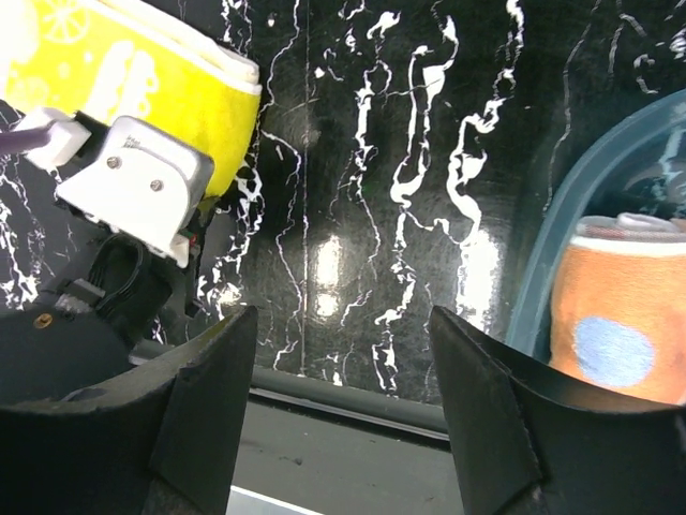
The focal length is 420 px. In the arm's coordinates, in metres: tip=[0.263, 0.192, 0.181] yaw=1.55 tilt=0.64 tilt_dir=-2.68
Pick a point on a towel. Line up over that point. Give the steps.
Towel: pixel (108, 59)
Where the gripper would land: (423, 219)
Offset right in the image ~ -0.247 m
Offset up in the image ~ 0.117 m
Image right, in the arm's axes = (cos(yaw), sin(yaw)) = (cos(1.55), sin(1.55)) = (0.021, 1.000)
Image up, in the arm's axes = (-sin(yaw), cos(yaw)) = (-1.000, 0.021)
Move = offset right * image right + offset up * image up = -0.247 * (0.021, 1.000) + 0.117 * (-1.000, 0.021) = (-0.122, -0.245) m
Target = tip + move = (0.263, 0.192) + (-0.122, -0.245) = (0.141, -0.053) m
Length of the move = sqrt((-0.122)**2 + (-0.245)**2) = 0.274 m
Lined up before the move (within 0.02 m)? 0.274 >= 0.02, so no
